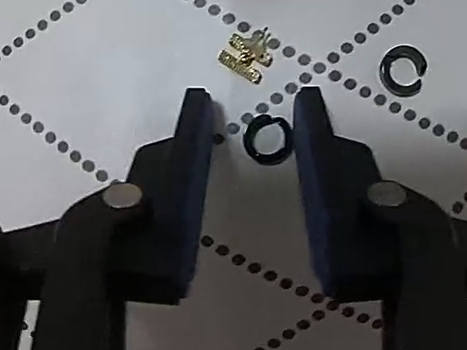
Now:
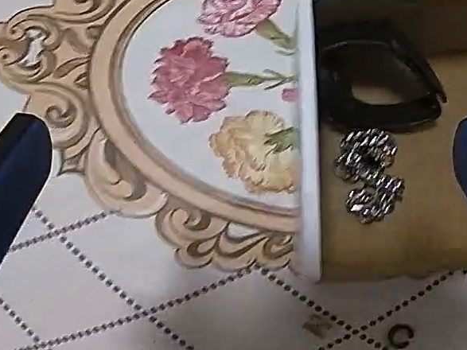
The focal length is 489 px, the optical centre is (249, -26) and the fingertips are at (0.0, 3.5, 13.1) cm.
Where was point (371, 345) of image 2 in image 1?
[353, 93]
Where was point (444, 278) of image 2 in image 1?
out of view
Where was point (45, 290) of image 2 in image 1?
out of view
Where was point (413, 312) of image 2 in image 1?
[417, 23]
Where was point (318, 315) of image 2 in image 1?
[244, 38]
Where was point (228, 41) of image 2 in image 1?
out of view
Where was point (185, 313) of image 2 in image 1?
[28, 61]
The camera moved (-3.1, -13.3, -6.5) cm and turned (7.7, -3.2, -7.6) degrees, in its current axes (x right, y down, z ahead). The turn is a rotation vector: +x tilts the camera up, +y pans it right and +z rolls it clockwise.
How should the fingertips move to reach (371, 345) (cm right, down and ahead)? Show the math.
In image 1: (353, 93)
Lens distortion: too large to triangulate
Estimated depth ≈ 18.8 cm
Right of the camera ≈ 6.1 cm
Down from the camera ≈ 18.7 cm
Offset = (right, down, depth) - fingertips = (6.1, 18.7, 18.8) - (0.0, 3.5, 13.1) = (6.1, 15.2, 5.7) cm
Is that point where the fingertips would close? no
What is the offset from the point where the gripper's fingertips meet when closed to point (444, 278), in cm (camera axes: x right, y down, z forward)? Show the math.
In image 1: out of view, so can't triangulate
Estimated depth ≈ 20.4 cm
Right of the camera ≈ 10.1 cm
Down from the camera ≈ 15.9 cm
Offset = (right, down, depth) - fingertips = (10.1, 15.9, 20.4) - (0.0, 3.5, 13.1) = (10.1, 12.4, 7.3) cm
Is that point where the fingertips would close? no
